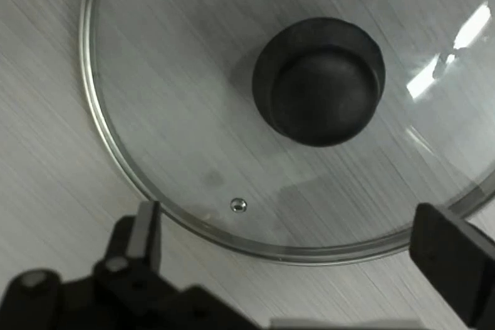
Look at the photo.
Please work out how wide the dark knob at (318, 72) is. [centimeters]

About 5.6cm.

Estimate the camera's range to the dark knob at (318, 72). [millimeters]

About 190mm.

